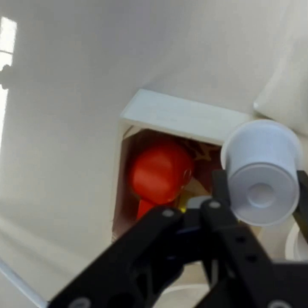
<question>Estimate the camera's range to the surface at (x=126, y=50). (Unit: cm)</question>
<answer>Roughly 26.4 cm.</answer>
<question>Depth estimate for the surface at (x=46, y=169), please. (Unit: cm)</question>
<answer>Roughly 34.8 cm.</answer>
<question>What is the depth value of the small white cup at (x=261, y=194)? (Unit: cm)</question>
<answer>Roughly 15.2 cm.</answer>
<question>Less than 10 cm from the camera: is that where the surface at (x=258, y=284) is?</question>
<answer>Yes.</answer>
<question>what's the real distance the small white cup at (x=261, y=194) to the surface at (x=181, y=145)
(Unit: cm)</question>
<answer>Roughly 13.2 cm.</answer>
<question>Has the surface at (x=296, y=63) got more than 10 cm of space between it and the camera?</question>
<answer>Yes.</answer>
